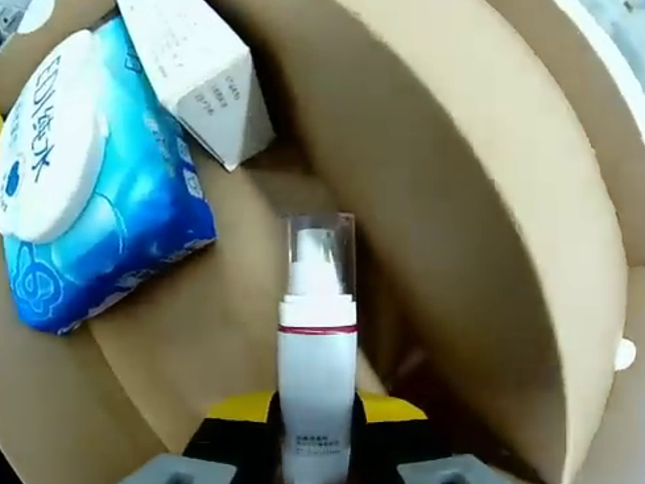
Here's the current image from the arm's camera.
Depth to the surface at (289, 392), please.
~89 millimeters
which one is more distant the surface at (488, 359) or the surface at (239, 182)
the surface at (239, 182)
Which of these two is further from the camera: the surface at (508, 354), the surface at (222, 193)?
the surface at (222, 193)
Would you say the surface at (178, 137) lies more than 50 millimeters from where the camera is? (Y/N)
Y
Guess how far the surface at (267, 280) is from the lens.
~120 millimeters
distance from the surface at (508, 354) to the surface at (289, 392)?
~74 millimeters
